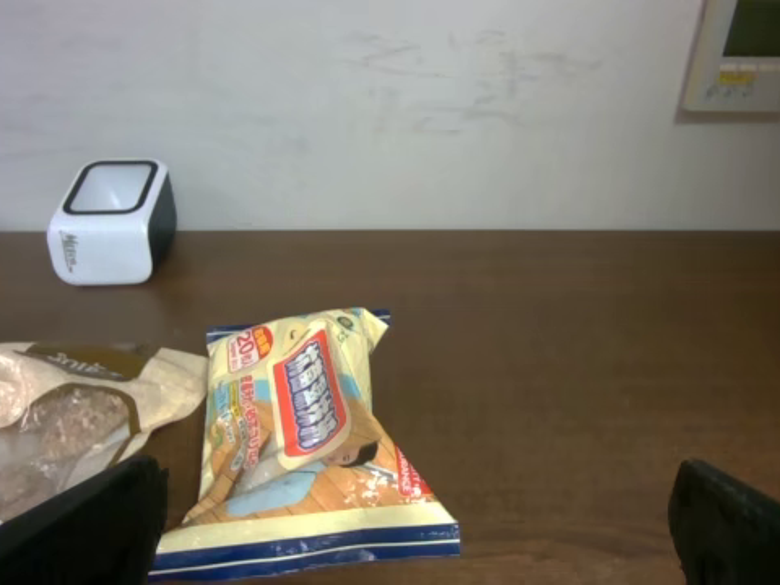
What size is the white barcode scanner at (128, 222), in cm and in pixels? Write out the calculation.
True span ≈ 11.6 cm
Edge pixels: (51, 222), (176, 222)
Span in pixels = 176 − 51 = 125 px
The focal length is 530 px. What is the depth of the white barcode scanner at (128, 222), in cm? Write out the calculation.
Distance from the camera = focal length × true span ÷ span in pixels = 530 × 11.6 ÷ 125 = 49.2 cm
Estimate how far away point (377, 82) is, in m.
0.56
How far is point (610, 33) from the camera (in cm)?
55.1
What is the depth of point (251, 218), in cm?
63.1
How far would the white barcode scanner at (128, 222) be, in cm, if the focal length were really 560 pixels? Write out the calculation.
Distance from the camera = focal length × true span ÷ span in pixels = 560 × 11.6 ÷ 125 = 52.0 cm
